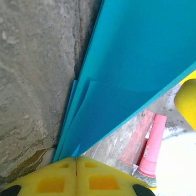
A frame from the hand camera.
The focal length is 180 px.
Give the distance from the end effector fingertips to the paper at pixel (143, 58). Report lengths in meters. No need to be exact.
About 0.06 m.
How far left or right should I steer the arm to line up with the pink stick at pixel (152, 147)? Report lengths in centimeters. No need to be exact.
17 cm right.
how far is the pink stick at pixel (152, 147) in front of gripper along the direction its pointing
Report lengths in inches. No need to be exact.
About 9 in.
